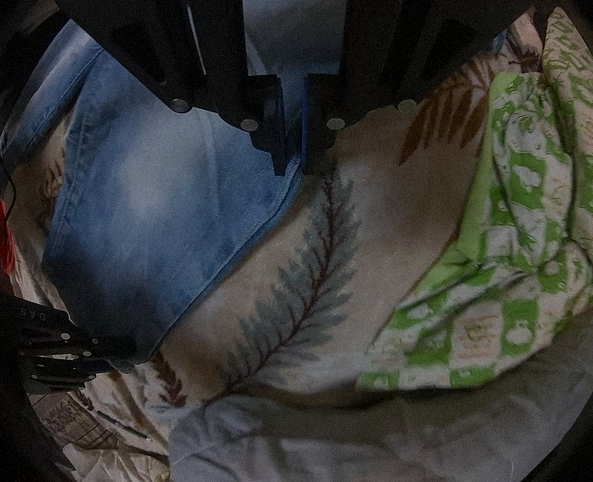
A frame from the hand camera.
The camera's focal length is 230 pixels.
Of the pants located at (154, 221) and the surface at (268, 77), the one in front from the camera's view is the surface at (268, 77).
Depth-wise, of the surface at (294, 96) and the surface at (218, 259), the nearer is the surface at (294, 96).
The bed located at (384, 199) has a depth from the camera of 0.141 m.
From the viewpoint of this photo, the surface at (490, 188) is 0.127 m away.
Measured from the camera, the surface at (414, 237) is 0.146 m away.
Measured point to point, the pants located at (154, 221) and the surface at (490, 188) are 0.251 m apart.
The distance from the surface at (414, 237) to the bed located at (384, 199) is 0.036 m.
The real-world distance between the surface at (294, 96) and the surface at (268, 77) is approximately 0.060 m.
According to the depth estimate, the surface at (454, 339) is 0.120 m from the camera.
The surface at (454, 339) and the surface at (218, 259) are 0.176 m apart.
